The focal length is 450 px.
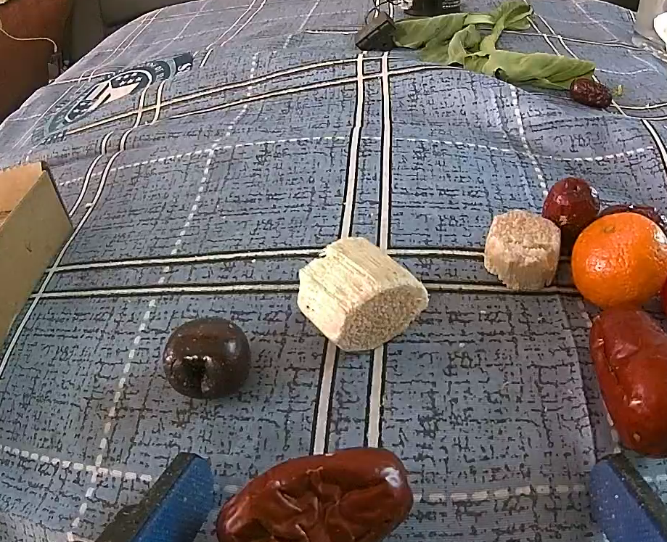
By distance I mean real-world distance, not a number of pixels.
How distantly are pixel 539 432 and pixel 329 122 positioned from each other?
18.4cm

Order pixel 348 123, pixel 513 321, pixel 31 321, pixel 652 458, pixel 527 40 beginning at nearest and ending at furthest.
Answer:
pixel 652 458 → pixel 513 321 → pixel 31 321 → pixel 348 123 → pixel 527 40

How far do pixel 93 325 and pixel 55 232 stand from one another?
6.9cm

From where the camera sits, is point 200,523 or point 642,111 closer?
point 200,523

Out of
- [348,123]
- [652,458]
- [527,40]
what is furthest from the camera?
[527,40]

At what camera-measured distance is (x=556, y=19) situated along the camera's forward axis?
1.231ft

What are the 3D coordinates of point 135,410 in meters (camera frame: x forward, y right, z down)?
(0.129, -0.065, 0.042)

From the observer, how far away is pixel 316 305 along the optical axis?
0.125 meters

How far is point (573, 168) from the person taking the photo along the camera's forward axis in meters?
0.190

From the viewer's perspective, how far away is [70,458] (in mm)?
120

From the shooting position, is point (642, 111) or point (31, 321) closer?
point (31, 321)

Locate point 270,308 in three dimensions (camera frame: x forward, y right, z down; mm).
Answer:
(151, -22, 12)

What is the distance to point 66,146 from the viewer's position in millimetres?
277

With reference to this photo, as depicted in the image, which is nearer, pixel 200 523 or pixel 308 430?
pixel 200 523

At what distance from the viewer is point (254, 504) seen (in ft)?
0.266

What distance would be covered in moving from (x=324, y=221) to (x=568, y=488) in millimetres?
129

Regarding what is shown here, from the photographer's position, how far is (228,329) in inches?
4.98

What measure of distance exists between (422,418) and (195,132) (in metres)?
0.203

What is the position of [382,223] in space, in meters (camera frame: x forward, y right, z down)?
(0.173, 0.019, -0.019)

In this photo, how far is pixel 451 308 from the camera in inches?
5.59

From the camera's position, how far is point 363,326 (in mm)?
124

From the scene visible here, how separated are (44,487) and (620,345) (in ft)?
0.600

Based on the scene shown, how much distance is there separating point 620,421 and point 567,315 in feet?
0.159
